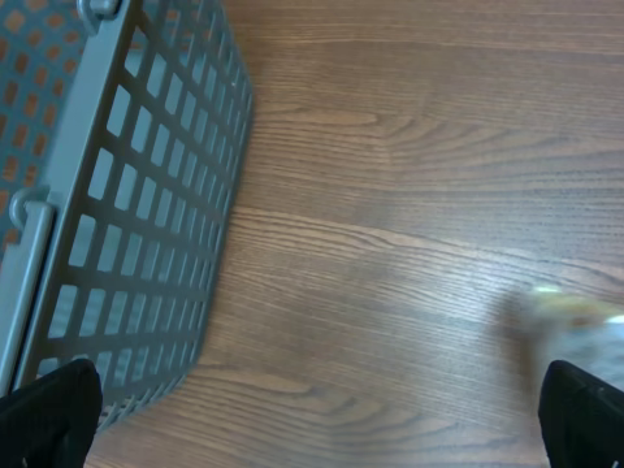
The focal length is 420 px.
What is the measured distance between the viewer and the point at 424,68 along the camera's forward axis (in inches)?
17.75

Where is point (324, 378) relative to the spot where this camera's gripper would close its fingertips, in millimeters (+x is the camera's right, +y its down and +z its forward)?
(12, 104, 308)

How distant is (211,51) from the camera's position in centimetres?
32.8

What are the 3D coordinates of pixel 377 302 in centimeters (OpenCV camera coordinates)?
(6.3, 6.6, 40.8)

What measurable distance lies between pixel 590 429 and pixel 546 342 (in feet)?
1.124

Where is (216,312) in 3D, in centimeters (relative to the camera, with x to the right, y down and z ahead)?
(-9.9, 8.2, 43.9)

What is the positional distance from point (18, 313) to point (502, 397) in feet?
1.203

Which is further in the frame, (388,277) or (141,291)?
(388,277)

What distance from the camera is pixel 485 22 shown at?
44.8 cm

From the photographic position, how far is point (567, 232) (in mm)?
387

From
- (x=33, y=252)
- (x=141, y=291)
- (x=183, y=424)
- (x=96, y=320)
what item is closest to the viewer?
(x=33, y=252)

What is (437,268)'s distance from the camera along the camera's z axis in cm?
40.3

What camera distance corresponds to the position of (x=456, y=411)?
1.227 ft

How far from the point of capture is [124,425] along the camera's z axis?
0.433 metres

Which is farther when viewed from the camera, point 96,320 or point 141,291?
point 141,291

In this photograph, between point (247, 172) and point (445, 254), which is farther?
point (247, 172)

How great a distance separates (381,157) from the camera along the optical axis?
43.9 centimetres

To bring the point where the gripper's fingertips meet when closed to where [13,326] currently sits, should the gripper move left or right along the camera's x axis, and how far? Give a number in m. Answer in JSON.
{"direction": "left", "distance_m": 0.117}

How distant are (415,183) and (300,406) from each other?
245mm

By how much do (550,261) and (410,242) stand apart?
0.128 meters

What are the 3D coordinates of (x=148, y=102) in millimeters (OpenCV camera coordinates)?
(-98, -80, 254)

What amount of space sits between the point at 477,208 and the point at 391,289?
4.49 inches

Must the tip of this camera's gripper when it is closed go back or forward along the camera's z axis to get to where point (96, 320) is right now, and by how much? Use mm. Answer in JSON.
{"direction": "forward", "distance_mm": 142}

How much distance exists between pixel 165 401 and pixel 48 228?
312 mm

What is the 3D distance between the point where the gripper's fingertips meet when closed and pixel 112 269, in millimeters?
189

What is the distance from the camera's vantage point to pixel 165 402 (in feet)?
1.408

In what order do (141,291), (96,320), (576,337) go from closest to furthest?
(96,320) → (141,291) → (576,337)
